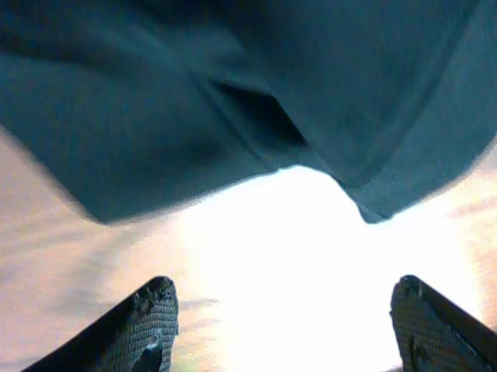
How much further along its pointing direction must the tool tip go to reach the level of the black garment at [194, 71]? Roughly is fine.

6 centimetres ahead.

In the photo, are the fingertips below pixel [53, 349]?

No.

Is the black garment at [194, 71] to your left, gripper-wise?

Yes

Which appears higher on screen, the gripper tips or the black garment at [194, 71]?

In the image, the black garment at [194, 71] appears higher than the gripper tips.

